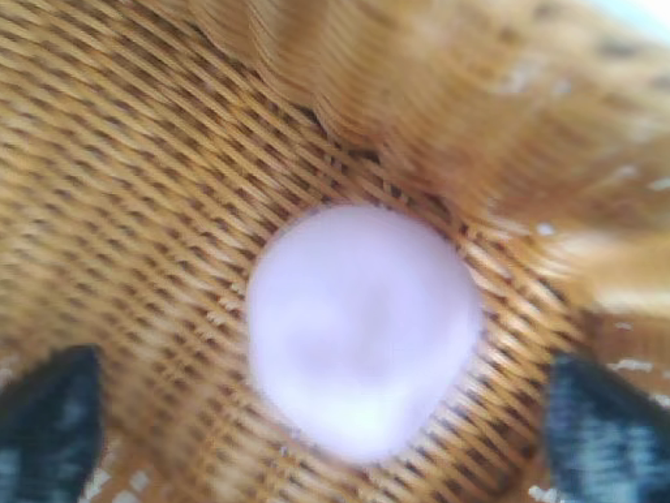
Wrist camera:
Q: Now determine: pixel column 56, row 463 or pixel column 119, row 446, which is farther from the camera?
A: pixel column 119, row 446
Q: Give me the depth of pixel column 43, row 481. Report lengths in centimetres.
A: 9.5 cm
Q: How far is pixel column 56, row 463 from pixel column 519, row 335? Report lengths in centimetres.
A: 14.4 cm
Q: What depth would a depth sensor at the camera report for pixel column 140, row 399? Report lengths in centimetres.
A: 22.0 cm
Q: What distance separates pixel column 519, row 335 from the camera? Report lengths in centimetres.
A: 20.6 cm
